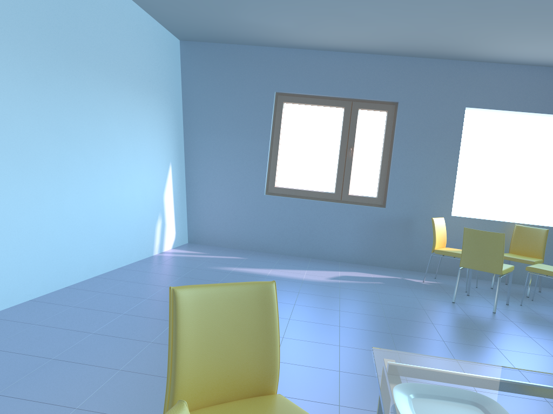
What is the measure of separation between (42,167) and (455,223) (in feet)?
14.5

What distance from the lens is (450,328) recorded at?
3572mm

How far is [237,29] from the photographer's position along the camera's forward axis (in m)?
5.19

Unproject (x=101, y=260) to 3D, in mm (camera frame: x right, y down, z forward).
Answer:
(-1483, 450, 4054)

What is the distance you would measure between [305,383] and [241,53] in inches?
175

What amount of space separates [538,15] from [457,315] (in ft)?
8.31

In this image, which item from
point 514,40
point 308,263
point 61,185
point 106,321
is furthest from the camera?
point 308,263

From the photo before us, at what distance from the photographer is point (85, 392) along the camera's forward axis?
2.07m

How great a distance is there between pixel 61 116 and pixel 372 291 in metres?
3.00

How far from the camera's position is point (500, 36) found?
4.50 metres

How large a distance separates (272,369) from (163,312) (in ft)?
6.50

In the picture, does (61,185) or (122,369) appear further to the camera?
(61,185)

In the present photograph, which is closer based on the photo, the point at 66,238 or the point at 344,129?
the point at 66,238

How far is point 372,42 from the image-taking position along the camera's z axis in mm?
5131

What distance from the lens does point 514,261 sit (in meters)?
5.56

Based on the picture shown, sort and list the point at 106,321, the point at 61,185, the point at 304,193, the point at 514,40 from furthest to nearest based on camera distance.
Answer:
the point at 304,193
the point at 514,40
the point at 61,185
the point at 106,321

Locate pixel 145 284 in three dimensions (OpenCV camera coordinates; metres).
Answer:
(-1.07, 0.63, 3.89)

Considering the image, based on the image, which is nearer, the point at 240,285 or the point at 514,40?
the point at 240,285

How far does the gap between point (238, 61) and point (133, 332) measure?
3948mm

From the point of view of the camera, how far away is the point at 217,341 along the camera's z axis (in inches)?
52.8

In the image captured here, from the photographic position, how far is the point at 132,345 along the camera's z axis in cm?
263

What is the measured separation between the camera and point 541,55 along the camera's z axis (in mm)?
4967

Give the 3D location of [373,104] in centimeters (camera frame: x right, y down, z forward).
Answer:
(116, -122, 571)
